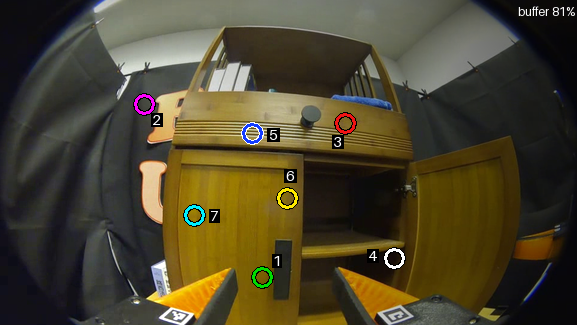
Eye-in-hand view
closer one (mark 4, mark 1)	mark 1
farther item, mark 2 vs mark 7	mark 2
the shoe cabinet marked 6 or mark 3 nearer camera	the shoe cabinet marked 6
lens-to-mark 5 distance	37.2 cm
